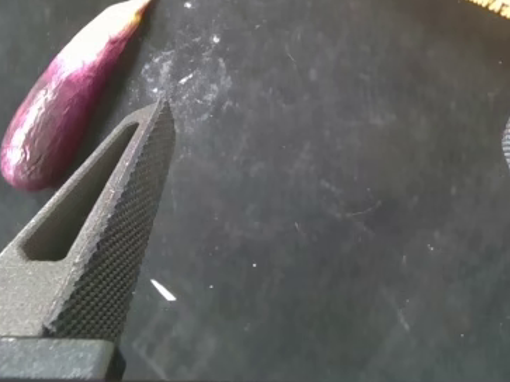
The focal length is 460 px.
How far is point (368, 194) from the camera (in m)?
0.279
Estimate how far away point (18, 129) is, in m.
0.322
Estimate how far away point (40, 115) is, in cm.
32.0
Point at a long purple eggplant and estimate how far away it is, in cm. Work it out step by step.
Pixel: (44, 135)
Edge pixels: (18, 187), (107, 8)
Apparent size = √((107 - 18)² + (187 - 8)²) = 200 px
Physical size ≈ 14.5 cm
Depth = focal length · physical size / apparent size = 460 · 14.5 / 200 = 33.4 cm
